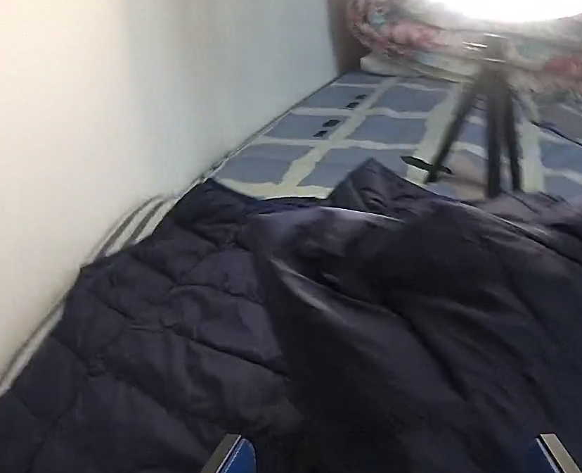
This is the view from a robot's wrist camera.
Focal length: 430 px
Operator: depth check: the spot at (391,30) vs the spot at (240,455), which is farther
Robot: the spot at (391,30)
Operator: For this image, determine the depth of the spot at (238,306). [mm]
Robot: 311 millimeters
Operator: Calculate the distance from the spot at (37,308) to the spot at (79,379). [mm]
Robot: 165 millimeters
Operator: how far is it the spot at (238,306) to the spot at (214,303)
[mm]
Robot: 21 millimeters
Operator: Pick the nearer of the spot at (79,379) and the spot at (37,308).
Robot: the spot at (79,379)
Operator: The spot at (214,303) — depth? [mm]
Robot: 317 millimeters
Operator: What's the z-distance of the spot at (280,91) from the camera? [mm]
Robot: 760 millimeters
